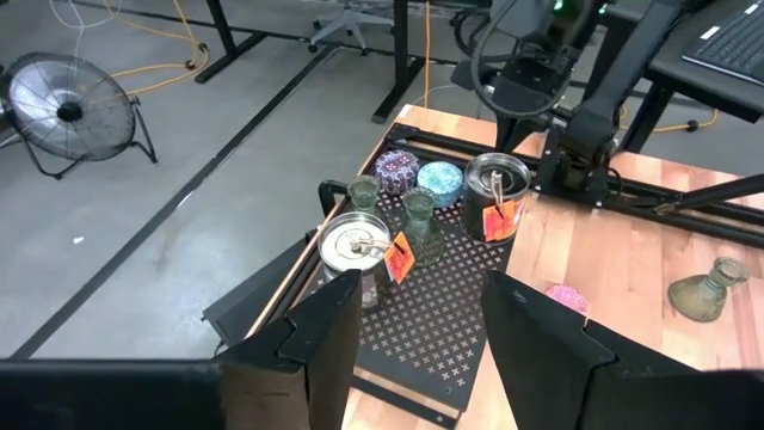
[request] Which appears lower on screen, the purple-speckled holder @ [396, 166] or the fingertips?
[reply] The fingertips.
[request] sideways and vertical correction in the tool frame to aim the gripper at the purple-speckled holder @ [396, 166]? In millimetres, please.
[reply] 4 mm to the right, 61 mm down.
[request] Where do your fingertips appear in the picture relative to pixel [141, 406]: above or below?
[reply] Above.
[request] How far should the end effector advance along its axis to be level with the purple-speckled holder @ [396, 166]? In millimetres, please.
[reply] About 440 mm.
